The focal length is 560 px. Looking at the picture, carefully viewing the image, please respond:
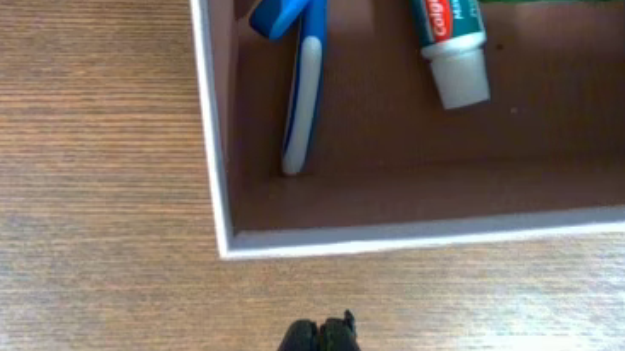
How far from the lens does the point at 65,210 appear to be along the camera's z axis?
206 mm

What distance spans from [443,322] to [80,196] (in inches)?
5.81

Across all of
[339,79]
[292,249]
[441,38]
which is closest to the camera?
[292,249]

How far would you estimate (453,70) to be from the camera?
0.606ft

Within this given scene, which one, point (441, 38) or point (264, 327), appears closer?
point (441, 38)

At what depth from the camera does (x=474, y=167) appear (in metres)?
0.206

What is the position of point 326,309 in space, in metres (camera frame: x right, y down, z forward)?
(0.005, 0.052, 0.218)

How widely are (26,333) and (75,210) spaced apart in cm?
5.2

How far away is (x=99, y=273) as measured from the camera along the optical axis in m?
0.211

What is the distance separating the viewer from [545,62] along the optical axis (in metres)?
0.204

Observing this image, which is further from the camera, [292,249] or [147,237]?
[147,237]

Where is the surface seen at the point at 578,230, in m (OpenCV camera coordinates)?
(0.060, 0.012, 0.124)

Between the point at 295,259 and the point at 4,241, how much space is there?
0.355 ft

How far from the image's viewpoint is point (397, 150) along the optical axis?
20.7 cm

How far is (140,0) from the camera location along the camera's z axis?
195 mm

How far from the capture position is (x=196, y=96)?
0.661 feet

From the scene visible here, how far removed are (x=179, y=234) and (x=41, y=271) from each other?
53 mm

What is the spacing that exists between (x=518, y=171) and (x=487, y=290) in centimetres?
5.4

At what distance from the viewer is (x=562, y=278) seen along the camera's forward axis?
22.1 centimetres

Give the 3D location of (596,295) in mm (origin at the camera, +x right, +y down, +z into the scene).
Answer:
(115, 49, 222)

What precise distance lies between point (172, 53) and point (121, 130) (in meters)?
0.034

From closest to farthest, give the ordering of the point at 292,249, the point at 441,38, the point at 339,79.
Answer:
the point at 292,249 < the point at 441,38 < the point at 339,79
